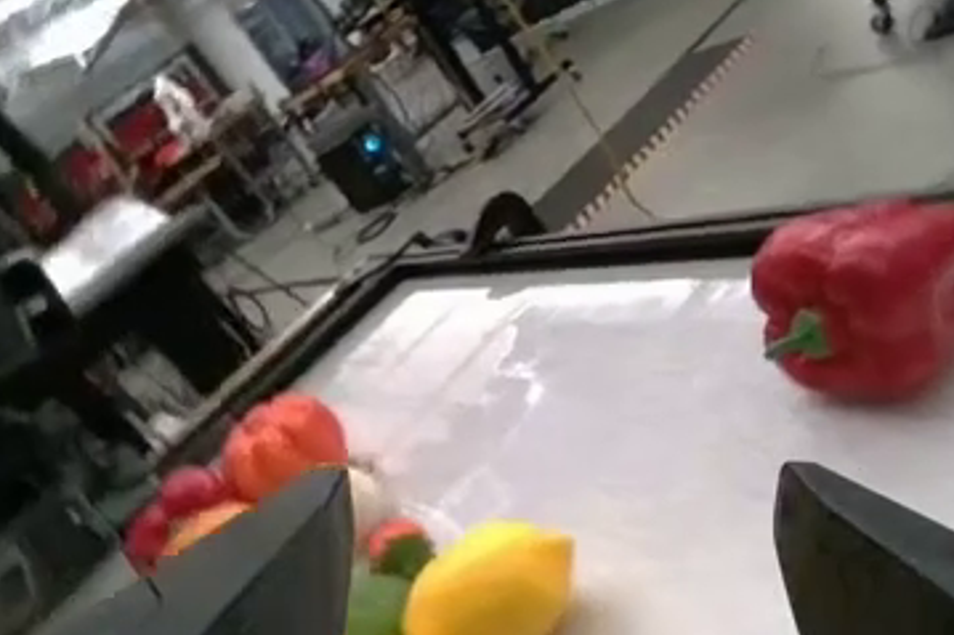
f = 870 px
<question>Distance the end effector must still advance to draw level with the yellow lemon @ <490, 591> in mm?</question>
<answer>around 170 millimetres</answer>
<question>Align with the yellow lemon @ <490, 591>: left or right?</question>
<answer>left</answer>
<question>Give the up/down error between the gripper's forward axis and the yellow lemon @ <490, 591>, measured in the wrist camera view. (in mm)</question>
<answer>down by 133 millimetres</answer>
